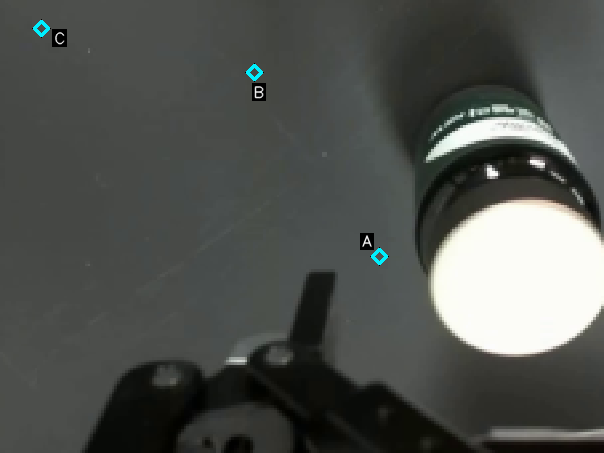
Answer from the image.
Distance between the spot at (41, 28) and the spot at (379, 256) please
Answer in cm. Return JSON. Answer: {"estimate_cm": 18.2}
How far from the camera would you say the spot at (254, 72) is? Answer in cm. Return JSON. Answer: {"estimate_cm": 28.3}
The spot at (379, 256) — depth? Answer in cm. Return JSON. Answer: {"estimate_cm": 31.7}
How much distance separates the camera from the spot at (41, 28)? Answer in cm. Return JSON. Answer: {"estimate_cm": 29.0}
